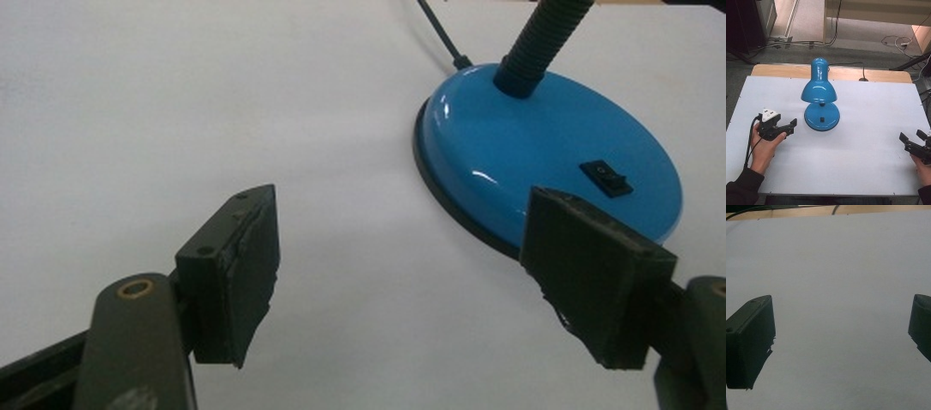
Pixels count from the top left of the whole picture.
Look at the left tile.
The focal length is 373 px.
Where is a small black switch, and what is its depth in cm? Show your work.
Location: (606, 178)
Endpoints: (591, 160), (624, 194)
Size in the image = √((624 - 591)² + (194 - 160)²) = 47 px
Real size ≈ 2.2 cm
Depth = focal length × real size / size in the image = 373 × 2.2 / 47 = 17.5 cm
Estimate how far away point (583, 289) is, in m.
0.078
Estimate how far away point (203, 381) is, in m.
0.114
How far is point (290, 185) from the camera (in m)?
0.170
